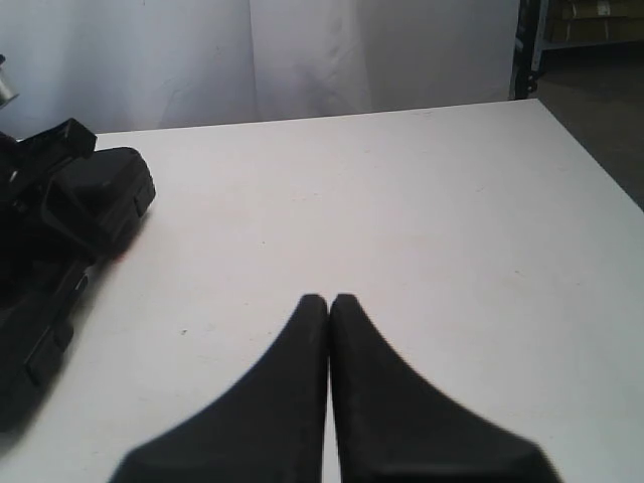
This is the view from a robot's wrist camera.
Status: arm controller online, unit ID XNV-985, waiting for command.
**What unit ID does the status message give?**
The unit ID is XNV-985.

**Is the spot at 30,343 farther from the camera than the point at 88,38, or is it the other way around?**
point at 88,38

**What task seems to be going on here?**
No clear task can be seen, as the gripper is just held over a mostly bare white surface.

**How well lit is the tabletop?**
The tabletop is brightly and fairly evenly lit.

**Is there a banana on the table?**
No, there is no banana on the table.

